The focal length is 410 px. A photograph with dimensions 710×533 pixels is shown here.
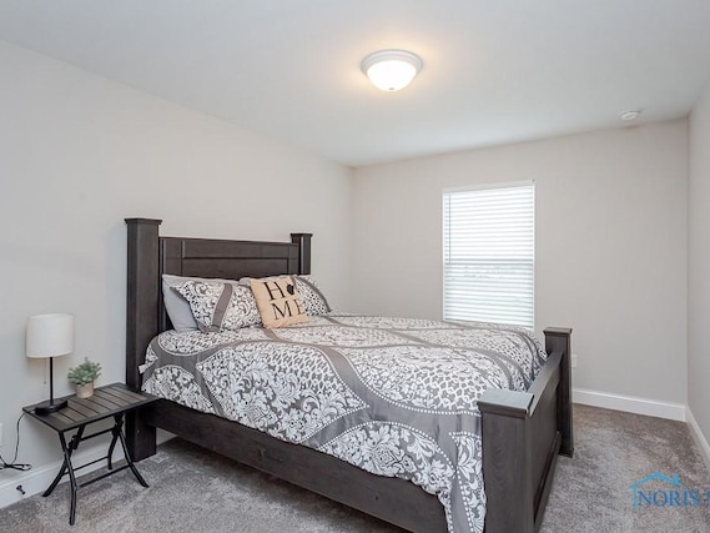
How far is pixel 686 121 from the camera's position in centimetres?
306

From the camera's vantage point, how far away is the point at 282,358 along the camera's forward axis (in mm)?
2045

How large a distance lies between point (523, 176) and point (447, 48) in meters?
1.97

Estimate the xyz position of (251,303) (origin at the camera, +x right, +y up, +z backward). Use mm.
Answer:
(-699, -253, -2797)

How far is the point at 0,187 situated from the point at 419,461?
2429 millimetres

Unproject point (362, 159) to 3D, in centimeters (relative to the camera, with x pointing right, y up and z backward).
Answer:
(9, 117, -447)

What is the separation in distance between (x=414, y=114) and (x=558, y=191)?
152 centimetres

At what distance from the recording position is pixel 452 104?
9.52 feet

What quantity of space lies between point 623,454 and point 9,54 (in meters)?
4.21

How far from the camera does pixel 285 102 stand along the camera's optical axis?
2.93m

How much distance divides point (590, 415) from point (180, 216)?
3.54m

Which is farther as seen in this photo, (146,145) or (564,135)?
(564,135)

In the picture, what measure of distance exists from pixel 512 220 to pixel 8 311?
12.3ft

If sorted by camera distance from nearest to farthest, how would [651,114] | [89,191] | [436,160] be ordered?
[89,191] → [651,114] → [436,160]

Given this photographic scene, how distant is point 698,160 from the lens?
2745 millimetres

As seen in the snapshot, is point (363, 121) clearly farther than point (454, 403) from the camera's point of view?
Yes

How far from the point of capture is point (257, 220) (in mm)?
3624

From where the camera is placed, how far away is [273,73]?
2469 millimetres

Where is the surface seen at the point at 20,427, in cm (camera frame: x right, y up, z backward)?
(-178, -86, -224)

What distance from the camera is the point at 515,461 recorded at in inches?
53.5

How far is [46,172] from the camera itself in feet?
7.60

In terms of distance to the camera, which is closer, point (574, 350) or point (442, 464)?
point (442, 464)

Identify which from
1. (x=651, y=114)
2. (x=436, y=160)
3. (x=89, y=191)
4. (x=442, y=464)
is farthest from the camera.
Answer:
(x=436, y=160)
